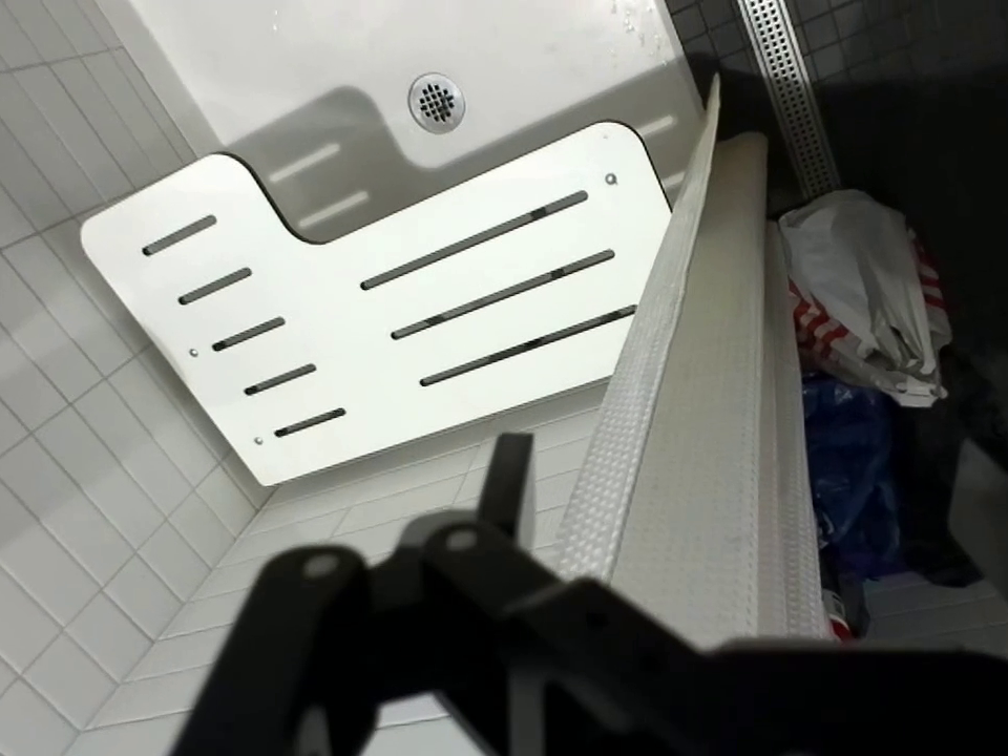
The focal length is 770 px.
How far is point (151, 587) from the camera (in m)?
1.233
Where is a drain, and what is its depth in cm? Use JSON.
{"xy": [436, 103], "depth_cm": 155.1}
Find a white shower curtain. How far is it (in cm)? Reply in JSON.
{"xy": [691, 441], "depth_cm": 55.7}
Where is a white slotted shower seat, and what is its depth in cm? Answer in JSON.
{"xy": [361, 306], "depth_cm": 121.3}
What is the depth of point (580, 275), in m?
1.124
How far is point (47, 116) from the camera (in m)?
1.279
